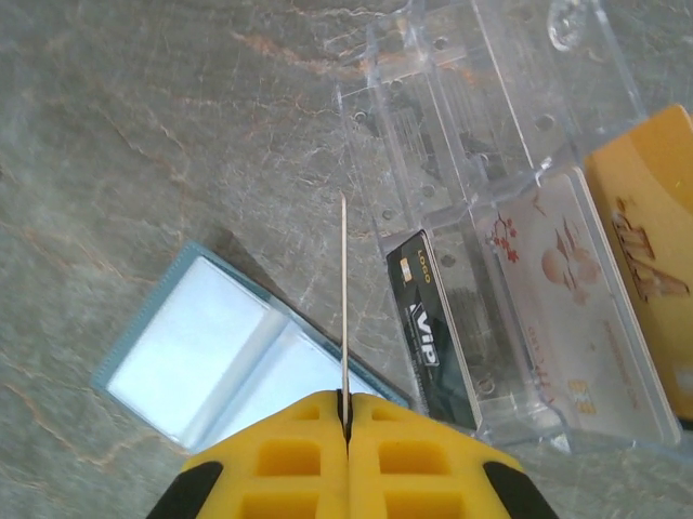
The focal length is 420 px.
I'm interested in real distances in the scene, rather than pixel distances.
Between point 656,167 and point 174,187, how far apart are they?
255mm

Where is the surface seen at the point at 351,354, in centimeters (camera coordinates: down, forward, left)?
(5.5, 23.6, 0.0)

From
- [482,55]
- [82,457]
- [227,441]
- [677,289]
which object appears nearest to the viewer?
[227,441]

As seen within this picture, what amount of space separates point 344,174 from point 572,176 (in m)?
0.141

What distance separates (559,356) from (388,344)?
0.099m

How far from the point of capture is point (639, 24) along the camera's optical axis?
0.226 meters

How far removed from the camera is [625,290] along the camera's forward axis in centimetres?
12.3

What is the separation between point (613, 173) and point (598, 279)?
0.033 m

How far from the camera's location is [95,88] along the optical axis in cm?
30.0

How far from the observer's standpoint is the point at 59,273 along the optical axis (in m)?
0.286

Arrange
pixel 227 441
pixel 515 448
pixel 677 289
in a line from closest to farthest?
pixel 227 441 → pixel 677 289 → pixel 515 448

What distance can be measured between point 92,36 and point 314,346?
0.918ft

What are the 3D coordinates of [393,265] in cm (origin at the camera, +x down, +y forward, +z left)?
(0.5, 22.2, -2.2)

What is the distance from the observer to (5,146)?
12.23 inches

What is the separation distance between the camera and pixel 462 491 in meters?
0.057

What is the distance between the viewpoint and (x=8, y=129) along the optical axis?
0.312 m

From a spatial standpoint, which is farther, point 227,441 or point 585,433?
point 585,433

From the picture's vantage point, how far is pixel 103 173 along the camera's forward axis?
0.289 m

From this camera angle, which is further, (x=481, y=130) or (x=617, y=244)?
(x=481, y=130)

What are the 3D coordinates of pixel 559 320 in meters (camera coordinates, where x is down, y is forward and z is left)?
(0.023, 0.147, -0.073)

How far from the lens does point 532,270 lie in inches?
6.12

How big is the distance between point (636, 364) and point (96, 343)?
0.955 feet

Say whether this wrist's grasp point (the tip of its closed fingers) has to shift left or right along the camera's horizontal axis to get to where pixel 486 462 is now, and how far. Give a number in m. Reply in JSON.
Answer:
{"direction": "right", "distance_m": 0.020}

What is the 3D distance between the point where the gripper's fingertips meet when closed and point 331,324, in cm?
14.8

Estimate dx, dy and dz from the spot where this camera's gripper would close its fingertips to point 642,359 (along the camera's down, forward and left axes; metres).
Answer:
(-0.005, 0.027, -0.083)

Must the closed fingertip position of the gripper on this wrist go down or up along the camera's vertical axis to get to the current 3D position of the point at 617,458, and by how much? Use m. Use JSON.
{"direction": "down", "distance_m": 0.063}
